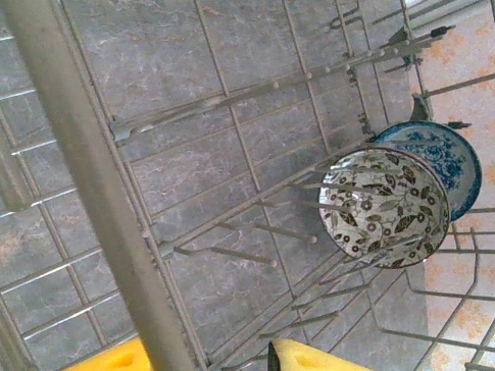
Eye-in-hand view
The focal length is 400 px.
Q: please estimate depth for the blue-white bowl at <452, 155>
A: Around 39.9 cm.
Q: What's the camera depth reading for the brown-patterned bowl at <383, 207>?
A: I'd say 40.8 cm.
